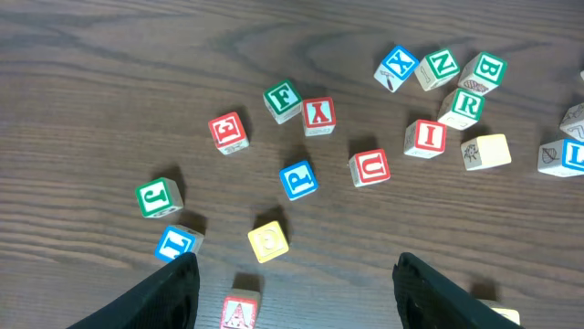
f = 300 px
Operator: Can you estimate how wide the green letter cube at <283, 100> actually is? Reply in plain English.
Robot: The width of the green letter cube at <283, 100> is 0.033 m.
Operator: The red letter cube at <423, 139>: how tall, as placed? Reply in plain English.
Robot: In this pose, the height of the red letter cube at <423, 139> is 0.031 m.
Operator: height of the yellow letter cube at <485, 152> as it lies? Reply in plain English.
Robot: As it sits, the yellow letter cube at <485, 152> is 0.031 m tall.
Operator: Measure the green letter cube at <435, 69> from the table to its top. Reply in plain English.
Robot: The green letter cube at <435, 69> rises 0.030 m from the table.
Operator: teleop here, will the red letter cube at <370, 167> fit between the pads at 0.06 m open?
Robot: yes
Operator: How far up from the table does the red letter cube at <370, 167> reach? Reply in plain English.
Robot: As it sits, the red letter cube at <370, 167> is 0.031 m tall.
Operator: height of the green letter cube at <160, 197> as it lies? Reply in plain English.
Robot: In this pose, the height of the green letter cube at <160, 197> is 0.031 m.
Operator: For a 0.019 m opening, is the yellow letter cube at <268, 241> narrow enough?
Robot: no
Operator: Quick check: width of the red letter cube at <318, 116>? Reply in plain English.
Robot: The span of the red letter cube at <318, 116> from edge to edge is 0.031 m.
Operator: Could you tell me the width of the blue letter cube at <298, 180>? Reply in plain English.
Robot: From the image, the width of the blue letter cube at <298, 180> is estimated at 0.030 m.
